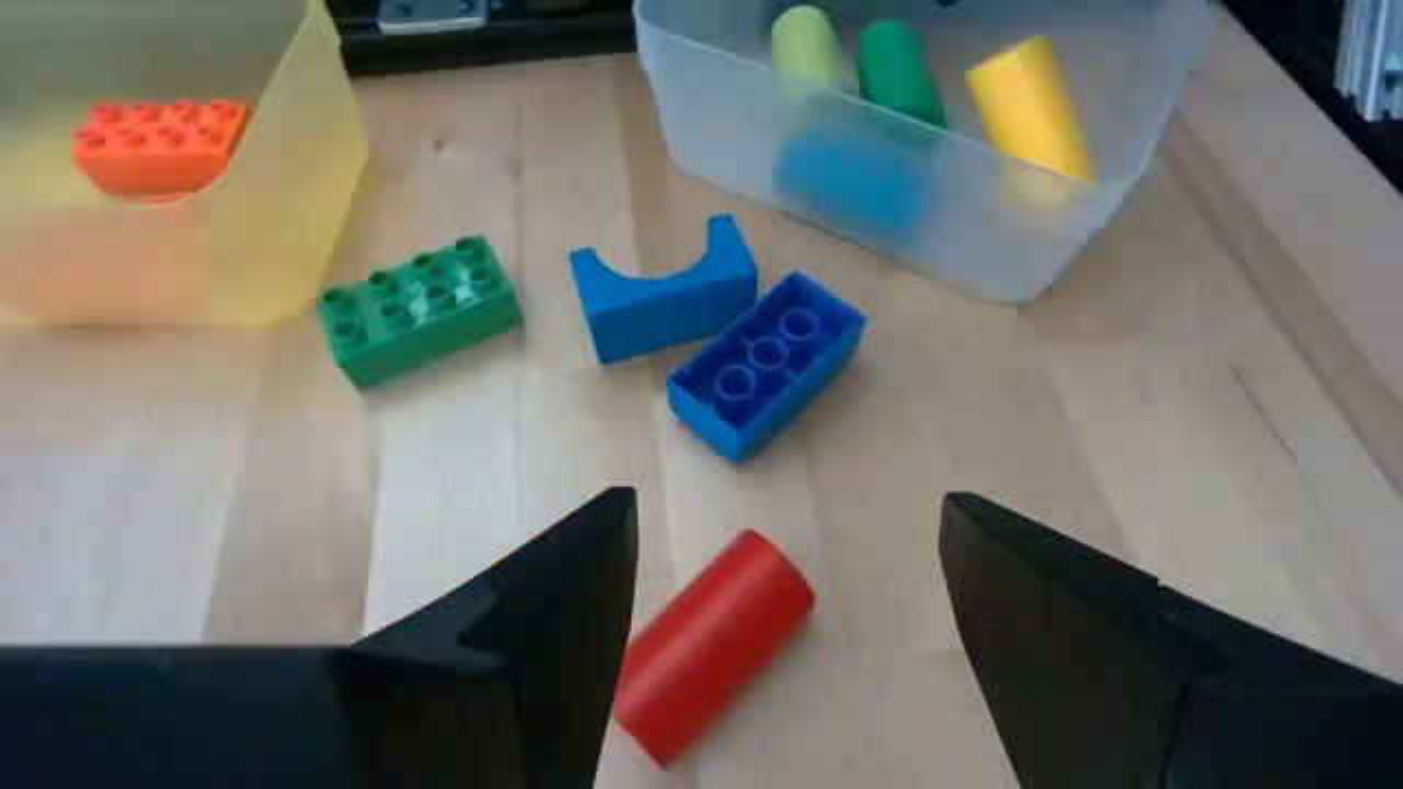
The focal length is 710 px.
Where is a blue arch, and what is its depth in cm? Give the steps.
Position in the image: (656, 296)
Opposite edges: (582, 309), (754, 266)
Size in the image = sqrt((754 - 582)**2 + (309 - 266)**2) = 177 px
Real size ~ 6.0 cm
Depth = focal length * real size / size in the image = 710 * 6.0 / 177 = 24.1 cm
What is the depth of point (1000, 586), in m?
0.086
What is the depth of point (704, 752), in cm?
19.0
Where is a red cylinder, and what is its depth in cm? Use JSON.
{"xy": [713, 643], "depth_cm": 17.8}
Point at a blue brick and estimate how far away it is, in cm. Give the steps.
Position in the image: (763, 360)
Opposite edges: (693, 431), (841, 300)
Size in the image = sqrt((841 - 693)**2 + (431 - 300)**2) = 198 px
Real size ~ 6.7 cm
Depth = focal length * real size / size in the image = 710 * 6.7 / 198 = 24.0 cm
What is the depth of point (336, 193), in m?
0.284
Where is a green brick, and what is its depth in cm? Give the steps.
Position in the image: (417, 307)
Opposite edges: (330, 345), (510, 276)
Size in the image = sqrt((510 - 330)**2 + (345 - 276)**2) = 193 px
Real size ~ 6.4 cm
Depth = focal length * real size / size in the image = 710 * 6.4 / 193 = 23.5 cm
